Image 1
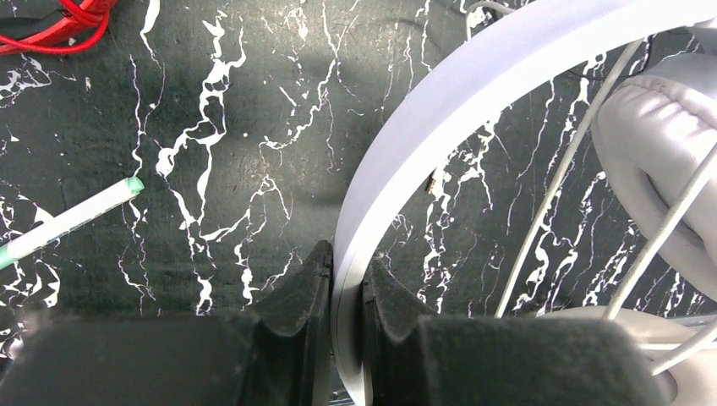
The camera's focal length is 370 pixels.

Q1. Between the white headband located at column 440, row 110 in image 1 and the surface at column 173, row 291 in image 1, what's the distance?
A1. 27.9 cm

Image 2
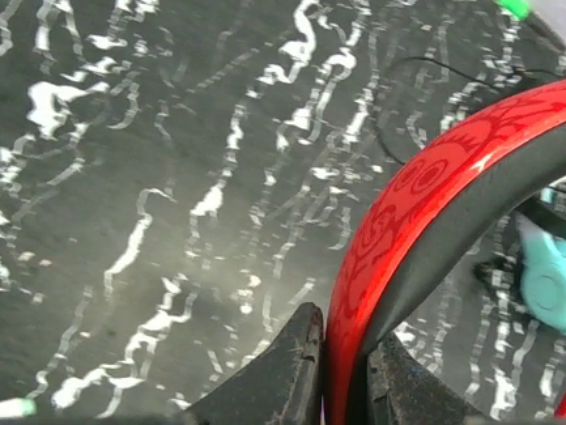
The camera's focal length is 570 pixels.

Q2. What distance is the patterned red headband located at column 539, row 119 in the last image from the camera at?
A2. 10.5 cm

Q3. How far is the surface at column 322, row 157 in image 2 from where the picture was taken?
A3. 48.3 cm

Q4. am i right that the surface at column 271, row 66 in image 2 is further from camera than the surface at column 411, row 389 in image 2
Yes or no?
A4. yes

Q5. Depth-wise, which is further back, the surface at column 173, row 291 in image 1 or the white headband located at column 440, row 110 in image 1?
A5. the surface at column 173, row 291 in image 1

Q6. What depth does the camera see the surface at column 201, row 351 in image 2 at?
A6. 41.1 cm

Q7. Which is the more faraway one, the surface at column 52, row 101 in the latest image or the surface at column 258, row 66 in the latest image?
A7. the surface at column 258, row 66 in the latest image

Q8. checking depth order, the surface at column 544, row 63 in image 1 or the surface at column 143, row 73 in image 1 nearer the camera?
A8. the surface at column 544, row 63 in image 1

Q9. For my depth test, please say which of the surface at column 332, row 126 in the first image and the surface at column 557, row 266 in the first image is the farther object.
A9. the surface at column 557, row 266 in the first image

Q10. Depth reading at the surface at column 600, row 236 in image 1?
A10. 41.5 cm

